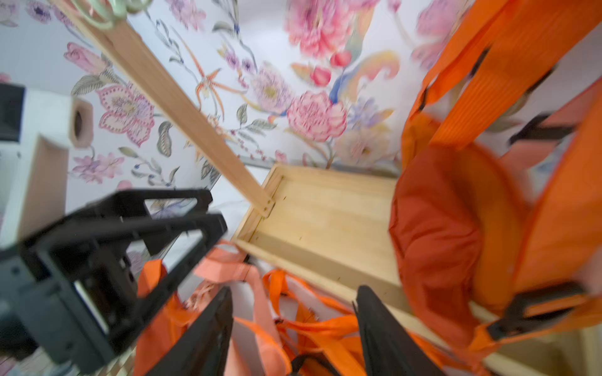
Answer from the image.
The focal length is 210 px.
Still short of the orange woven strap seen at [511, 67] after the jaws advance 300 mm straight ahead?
no
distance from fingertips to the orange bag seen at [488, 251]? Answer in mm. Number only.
305
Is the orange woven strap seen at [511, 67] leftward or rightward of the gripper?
right
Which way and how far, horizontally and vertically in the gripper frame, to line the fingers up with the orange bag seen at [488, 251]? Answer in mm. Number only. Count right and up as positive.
247, -108
